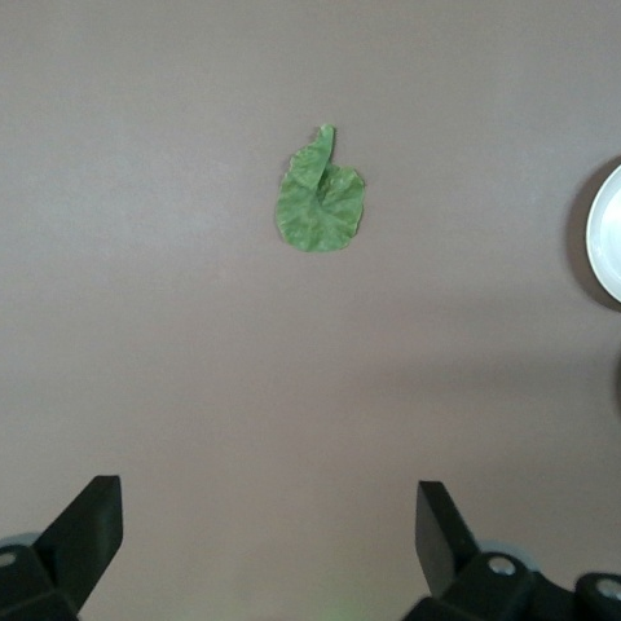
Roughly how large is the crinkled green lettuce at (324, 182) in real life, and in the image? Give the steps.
Real span: about 13.3 cm
Opposite edges: (310, 252), (333, 143)
Span in pixels = sqrt((333 - 310)^2 + (252 - 143)^2) = 111 px
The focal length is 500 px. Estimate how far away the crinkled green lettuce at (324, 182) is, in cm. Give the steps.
Depth = focal length * real span / span in pixels = 500 * 13.3 / 111 = 59.9 cm
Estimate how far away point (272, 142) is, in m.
0.603
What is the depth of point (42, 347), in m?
0.646
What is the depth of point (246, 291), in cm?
62.9
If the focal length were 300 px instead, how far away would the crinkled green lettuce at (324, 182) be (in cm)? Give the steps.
Depth = focal length * real span / span in pixels = 300 * 13.3 / 111 = 35.9 cm
